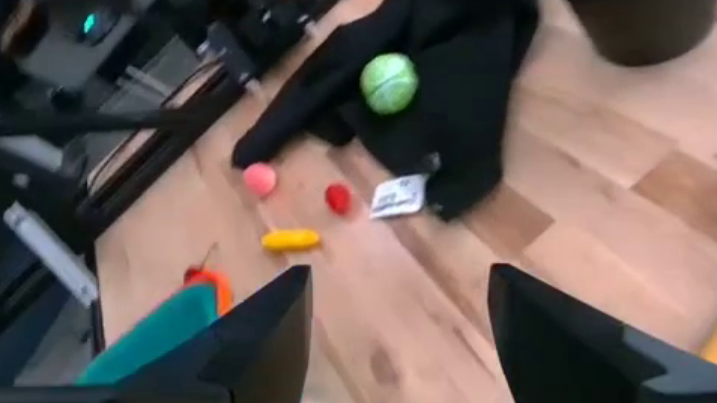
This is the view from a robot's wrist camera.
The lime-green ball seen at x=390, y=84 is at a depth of four hundred thirty-seven millimetres.
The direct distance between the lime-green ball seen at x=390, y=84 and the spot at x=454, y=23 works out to ninety-three millimetres.
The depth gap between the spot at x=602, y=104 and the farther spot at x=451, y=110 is sixty-three millimetres.
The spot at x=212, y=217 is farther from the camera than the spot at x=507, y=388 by two hundred sixty millimetres.
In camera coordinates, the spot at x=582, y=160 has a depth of three hundred thirty-seven millimetres.
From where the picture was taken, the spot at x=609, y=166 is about three hundred twenty-four millimetres away.
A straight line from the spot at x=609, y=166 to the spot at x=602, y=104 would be fifty-five millimetres long.
